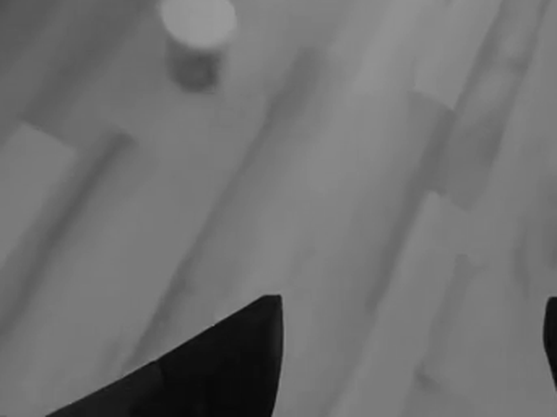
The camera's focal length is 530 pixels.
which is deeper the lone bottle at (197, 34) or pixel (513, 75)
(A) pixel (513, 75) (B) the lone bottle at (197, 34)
A
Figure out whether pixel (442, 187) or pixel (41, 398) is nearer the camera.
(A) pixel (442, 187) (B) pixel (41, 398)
B
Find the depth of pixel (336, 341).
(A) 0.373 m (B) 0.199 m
A
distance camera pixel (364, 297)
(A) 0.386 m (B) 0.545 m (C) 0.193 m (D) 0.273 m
A
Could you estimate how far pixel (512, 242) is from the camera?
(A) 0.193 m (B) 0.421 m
B
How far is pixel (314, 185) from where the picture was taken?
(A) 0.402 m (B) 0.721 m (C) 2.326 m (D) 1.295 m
A
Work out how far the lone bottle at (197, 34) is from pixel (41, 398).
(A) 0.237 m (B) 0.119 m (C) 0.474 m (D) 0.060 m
A
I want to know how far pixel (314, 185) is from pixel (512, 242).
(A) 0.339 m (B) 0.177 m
B
